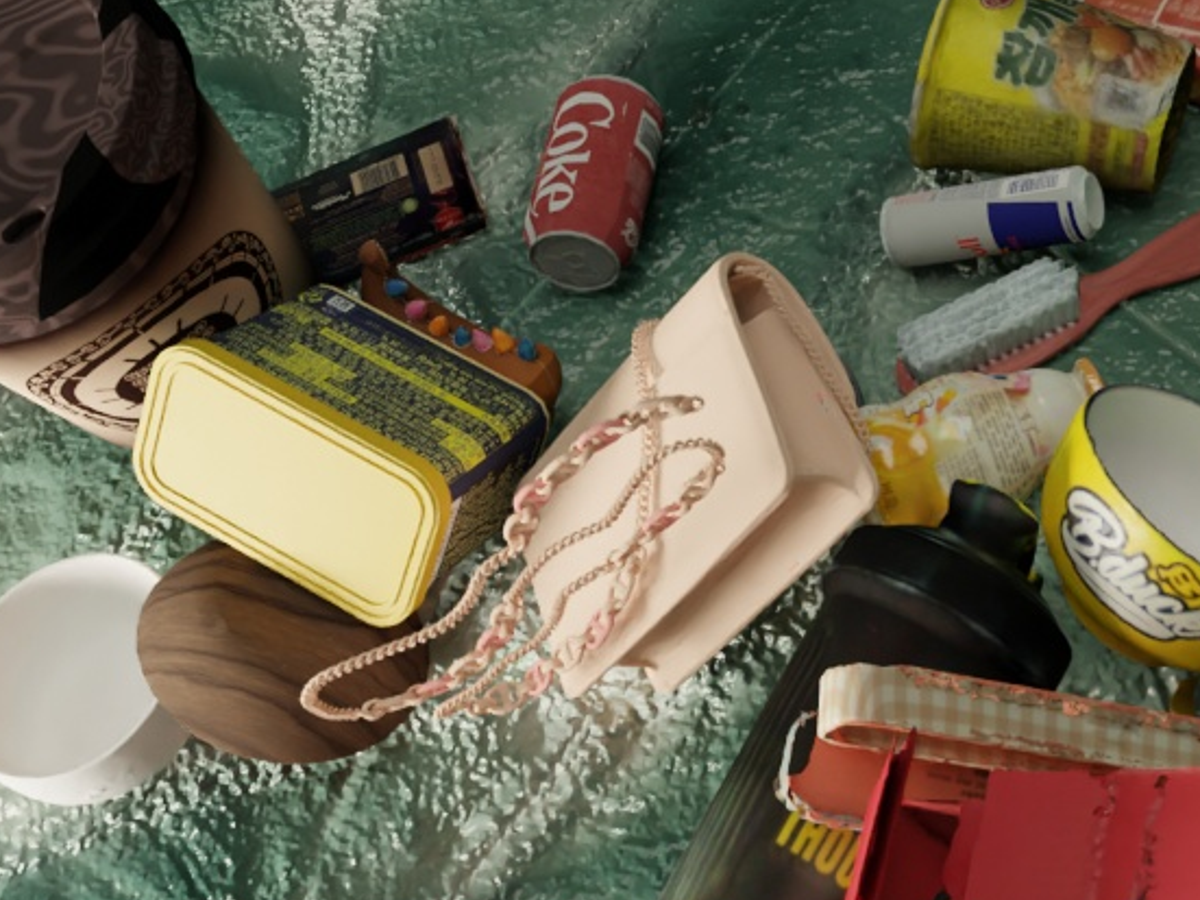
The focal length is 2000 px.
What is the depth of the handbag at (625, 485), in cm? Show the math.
Edges: (318, 716), (791, 282)
True size: about 23.6 cm
Apparent size = sqrt((791 - 318)^2 + (716 - 282)^2) = 642 px
Depth = focal length * true size / apparent size = 2000 * 23.6 / 642 = 73.5 cm
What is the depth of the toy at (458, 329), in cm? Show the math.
Edges: (360, 266), (560, 388)
True size: about 10.3 cm
Apparent size = sqrt((560 - 360)^2 + (388 - 266)^2) = 234 px
Depth = focal length * true size / apparent size = 2000 * 10.3 / 234 = 88.0 cm
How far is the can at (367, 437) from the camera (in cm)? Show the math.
Edges: (169, 348), (496, 534)
True size: about 15.6 cm
Apparent size = sqrt((496 - 169)^2 + (534 - 348)^2) = 376 px
Depth = focal length * true size / apparent size = 2000 * 15.6 / 376 = 83.0 cm
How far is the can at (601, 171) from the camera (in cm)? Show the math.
Edges: (620, 76), (567, 290)
True size: about 10.4 cm
Apparent size = sqrt((620 - 567)^2 + (290 - 76)^2) = 220 px
Depth = focal length * true size / apparent size = 2000 * 10.4 / 220 = 94.5 cm
